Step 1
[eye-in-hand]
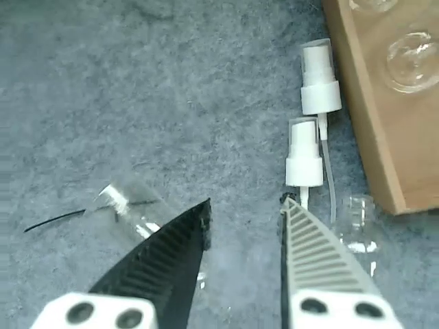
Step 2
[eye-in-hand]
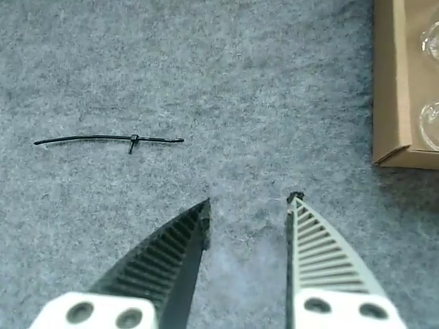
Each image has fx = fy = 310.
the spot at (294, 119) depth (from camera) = 19cm.
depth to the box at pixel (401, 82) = 15cm.
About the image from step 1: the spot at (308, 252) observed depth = 10cm.
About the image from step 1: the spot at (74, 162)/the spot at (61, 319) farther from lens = The spot at (74, 162).
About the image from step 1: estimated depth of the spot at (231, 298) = 22cm.
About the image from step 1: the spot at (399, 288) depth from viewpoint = 20cm.
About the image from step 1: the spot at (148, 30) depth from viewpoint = 21cm.
